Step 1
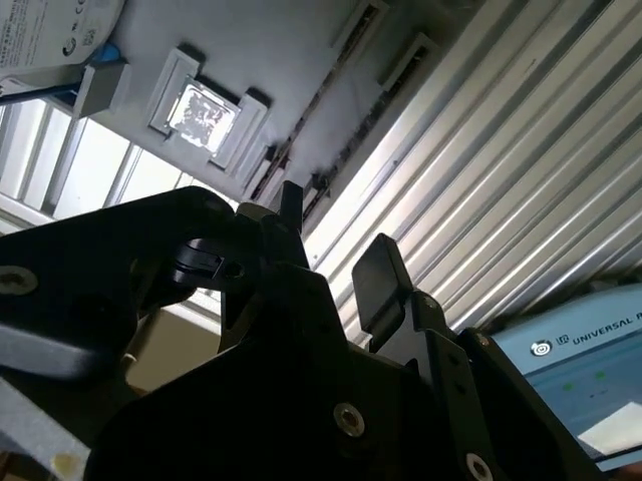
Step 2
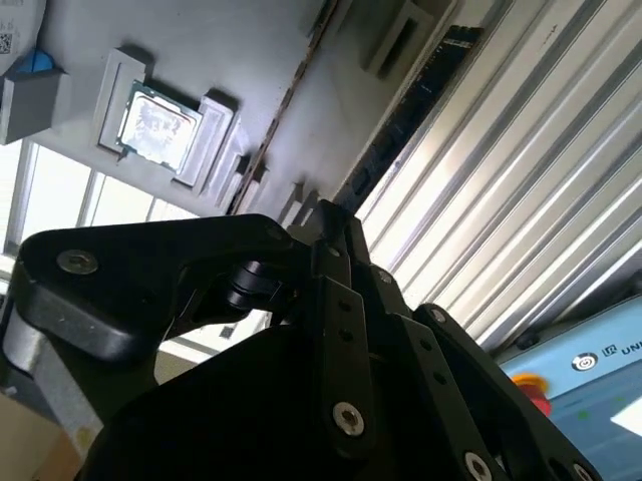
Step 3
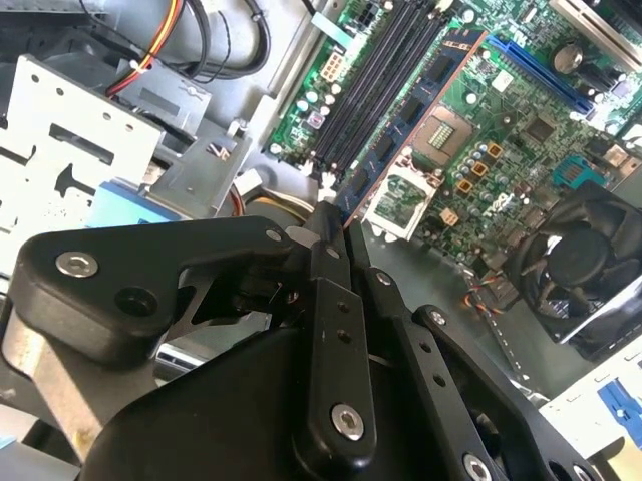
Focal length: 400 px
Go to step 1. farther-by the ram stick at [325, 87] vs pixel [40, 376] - 18.9 cm
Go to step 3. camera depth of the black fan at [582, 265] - 26.7 cm
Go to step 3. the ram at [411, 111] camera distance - 14.3 cm
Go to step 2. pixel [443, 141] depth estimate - 23.4 cm
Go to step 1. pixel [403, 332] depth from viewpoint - 11.1 cm
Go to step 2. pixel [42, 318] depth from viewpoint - 6.6 cm
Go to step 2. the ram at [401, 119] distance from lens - 14.1 cm
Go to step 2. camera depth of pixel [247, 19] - 19.4 cm
